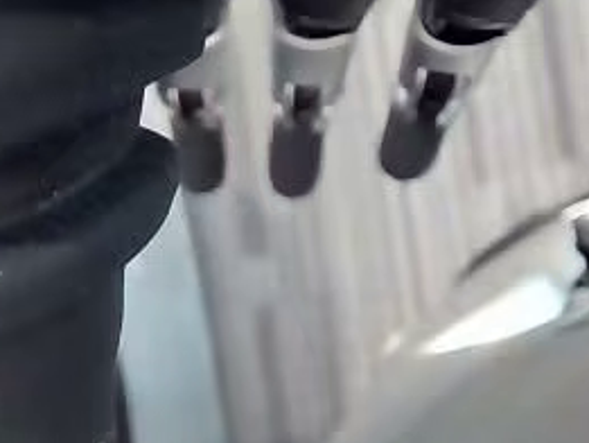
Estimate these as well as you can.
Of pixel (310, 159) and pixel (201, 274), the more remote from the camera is pixel (201, 274).
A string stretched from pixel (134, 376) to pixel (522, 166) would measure 38.6 centimeters.
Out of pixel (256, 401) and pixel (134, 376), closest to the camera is pixel (134, 376).
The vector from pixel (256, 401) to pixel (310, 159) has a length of 59.9 centimeters.
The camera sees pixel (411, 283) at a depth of 65.9 centimeters.
